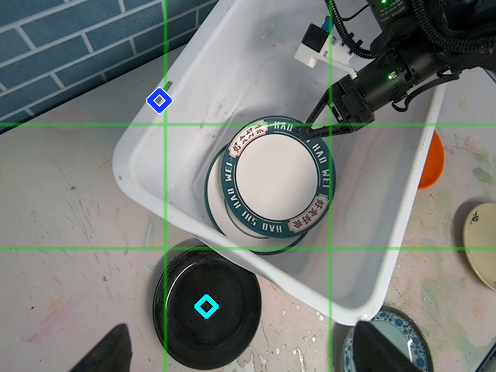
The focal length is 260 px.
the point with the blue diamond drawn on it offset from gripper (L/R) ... Left by 3 inches.
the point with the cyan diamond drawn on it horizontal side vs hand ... Left.
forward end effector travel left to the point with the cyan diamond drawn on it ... 8 inches.
